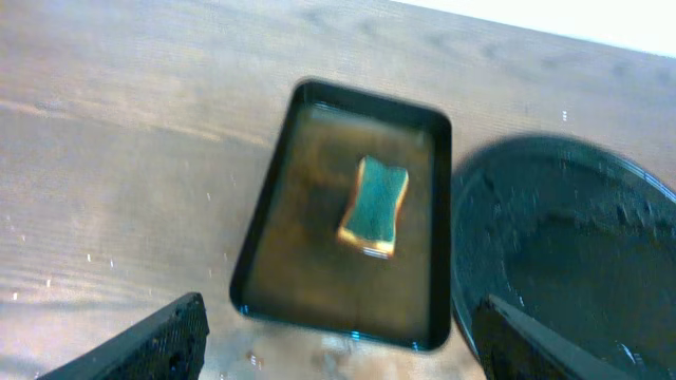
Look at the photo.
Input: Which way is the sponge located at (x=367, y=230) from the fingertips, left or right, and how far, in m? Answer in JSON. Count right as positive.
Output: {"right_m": 0.024}
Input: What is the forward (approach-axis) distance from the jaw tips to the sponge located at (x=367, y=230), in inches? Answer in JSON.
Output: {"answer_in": 8.0}
